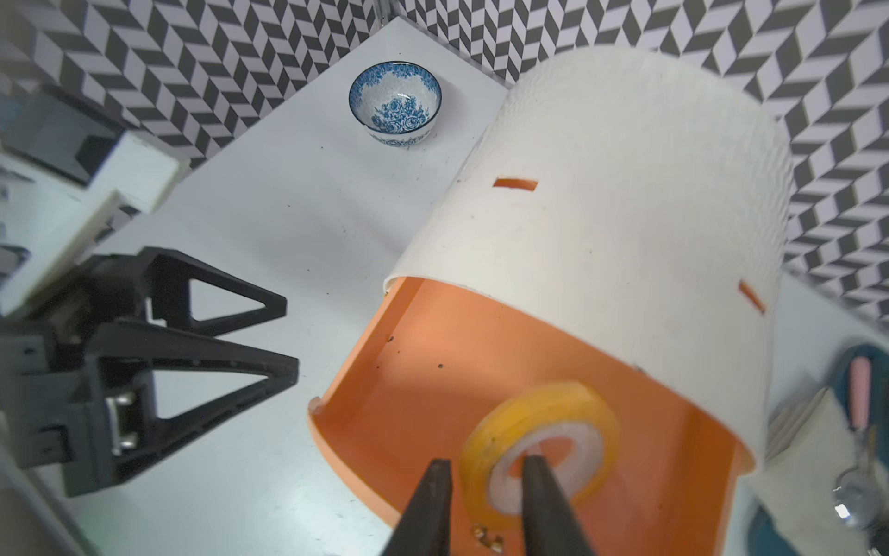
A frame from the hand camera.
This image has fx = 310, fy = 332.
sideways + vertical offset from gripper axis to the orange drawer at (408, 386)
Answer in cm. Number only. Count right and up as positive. (-3, -4)
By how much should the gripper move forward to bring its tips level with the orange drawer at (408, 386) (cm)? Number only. 7
